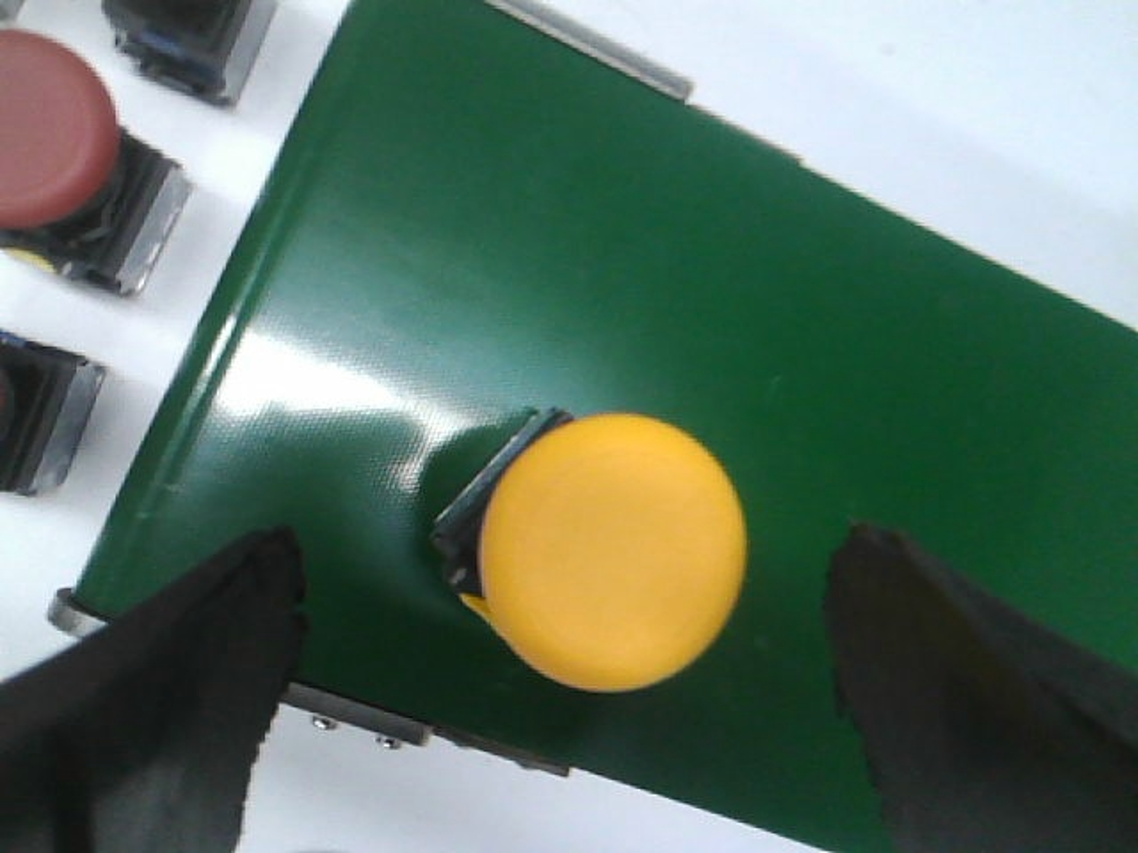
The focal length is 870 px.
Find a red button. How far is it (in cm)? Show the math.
Pixel: (57, 111)
Endpoints: (59, 45), (59, 219)
Apparent size = 219 − 45 = 174 px
Real size ≈ 3.4 cm
Distance from the camera = focal length × real size / apparent size = 870 × 3.4 / 174 = 17.0 cm
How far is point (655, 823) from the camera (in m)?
0.266
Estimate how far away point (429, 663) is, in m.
0.186
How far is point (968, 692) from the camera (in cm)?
8.4
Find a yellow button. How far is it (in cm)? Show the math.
Pixel: (614, 532)
Endpoints: (579, 686), (646, 418)
Apparent size = √((646 − 579)² + (686 − 418)²) = 276 px
Real size ≈ 4.2 cm
Distance from the camera = focal length × real size / apparent size = 870 × 4.2 / 276 = 13.2 cm
